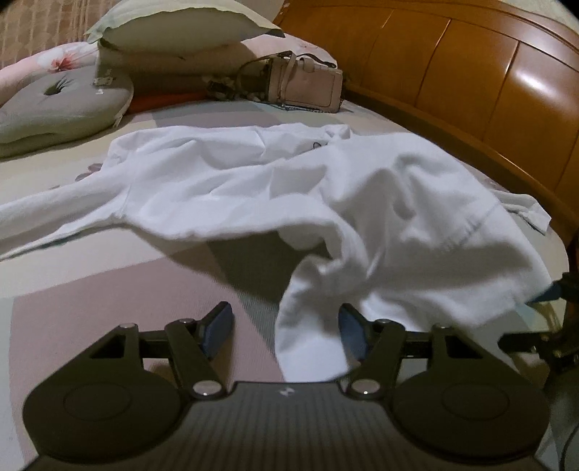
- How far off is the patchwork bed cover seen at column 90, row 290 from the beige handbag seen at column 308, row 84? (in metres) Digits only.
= 0.672
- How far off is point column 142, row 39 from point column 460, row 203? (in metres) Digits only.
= 0.622
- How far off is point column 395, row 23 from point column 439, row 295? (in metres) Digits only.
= 1.057
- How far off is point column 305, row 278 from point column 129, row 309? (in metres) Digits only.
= 0.112
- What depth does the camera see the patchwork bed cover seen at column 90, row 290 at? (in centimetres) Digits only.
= 15.0
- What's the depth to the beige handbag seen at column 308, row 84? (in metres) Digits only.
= 0.616
